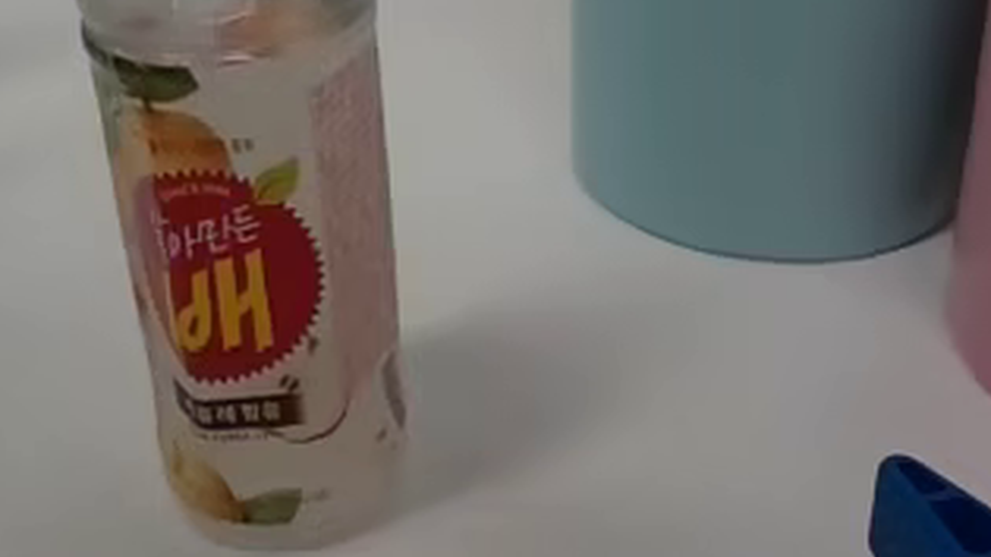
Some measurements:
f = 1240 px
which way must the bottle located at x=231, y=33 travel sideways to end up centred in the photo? Right
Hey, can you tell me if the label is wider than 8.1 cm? No
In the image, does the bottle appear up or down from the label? Up
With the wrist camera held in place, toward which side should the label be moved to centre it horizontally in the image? Right
